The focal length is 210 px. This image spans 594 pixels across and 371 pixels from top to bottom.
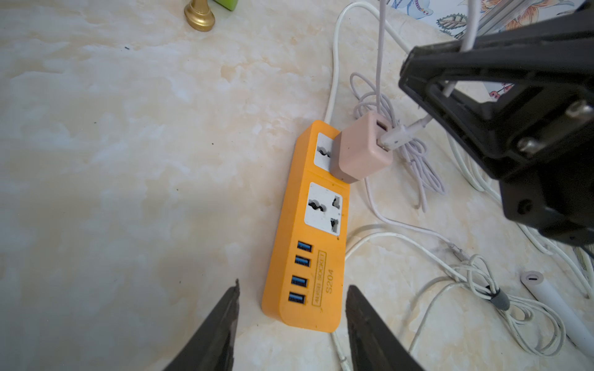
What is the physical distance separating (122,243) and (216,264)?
60 mm

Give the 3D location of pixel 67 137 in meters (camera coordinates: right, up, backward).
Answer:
(-0.154, 0.027, -0.141)

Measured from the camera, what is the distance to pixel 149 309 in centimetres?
12.9

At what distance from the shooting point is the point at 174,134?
17.1 centimetres

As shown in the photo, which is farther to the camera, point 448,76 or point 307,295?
point 307,295

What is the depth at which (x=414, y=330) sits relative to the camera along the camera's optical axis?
202mm

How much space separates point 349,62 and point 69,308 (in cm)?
37.0

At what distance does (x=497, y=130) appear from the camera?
4.25 inches

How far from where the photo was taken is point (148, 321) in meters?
0.127

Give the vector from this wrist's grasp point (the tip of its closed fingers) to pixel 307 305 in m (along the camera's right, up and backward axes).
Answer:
(0.008, -0.025, -0.040)

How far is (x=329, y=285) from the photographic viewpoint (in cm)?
14.6

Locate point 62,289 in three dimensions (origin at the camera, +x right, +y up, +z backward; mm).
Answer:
(-131, -58, -117)

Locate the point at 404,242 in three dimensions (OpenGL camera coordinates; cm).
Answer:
(12.5, -6.5, -23.5)

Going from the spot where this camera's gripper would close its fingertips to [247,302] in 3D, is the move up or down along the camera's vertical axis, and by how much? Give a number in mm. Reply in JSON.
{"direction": "down", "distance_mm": 33}

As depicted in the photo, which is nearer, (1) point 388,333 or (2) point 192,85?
(1) point 388,333

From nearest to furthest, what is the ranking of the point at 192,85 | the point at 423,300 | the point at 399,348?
the point at 399,348, the point at 192,85, the point at 423,300

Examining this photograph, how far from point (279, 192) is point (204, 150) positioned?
0.073 metres

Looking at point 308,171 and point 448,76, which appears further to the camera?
point 308,171

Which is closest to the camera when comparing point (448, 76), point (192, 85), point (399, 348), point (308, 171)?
point (399, 348)

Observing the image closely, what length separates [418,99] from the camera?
0.105 meters

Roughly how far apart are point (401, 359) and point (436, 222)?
0.260 m

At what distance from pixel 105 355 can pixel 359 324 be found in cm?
14.0

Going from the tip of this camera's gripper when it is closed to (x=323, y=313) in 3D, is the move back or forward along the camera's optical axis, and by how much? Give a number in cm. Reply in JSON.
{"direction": "forward", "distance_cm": 4.2}

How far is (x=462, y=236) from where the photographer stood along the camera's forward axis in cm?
28.2

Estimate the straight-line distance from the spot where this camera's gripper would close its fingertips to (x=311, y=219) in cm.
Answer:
6.7

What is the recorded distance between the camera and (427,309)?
20.3 cm

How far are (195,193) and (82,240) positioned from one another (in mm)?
68
